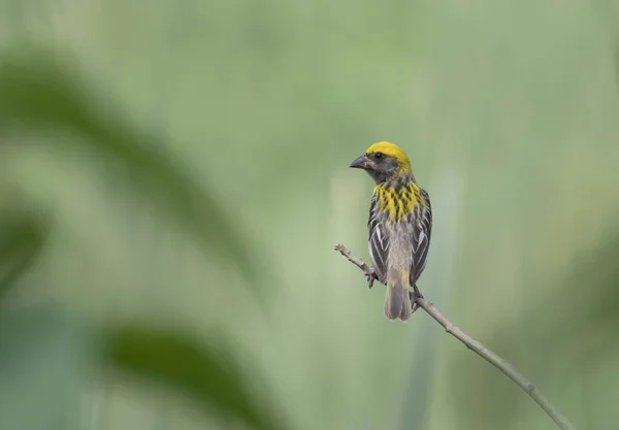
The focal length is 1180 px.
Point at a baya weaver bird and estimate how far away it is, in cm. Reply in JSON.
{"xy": [396, 227], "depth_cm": 92.9}
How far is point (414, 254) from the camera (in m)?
0.854
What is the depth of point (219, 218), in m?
0.553
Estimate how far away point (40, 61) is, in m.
0.515
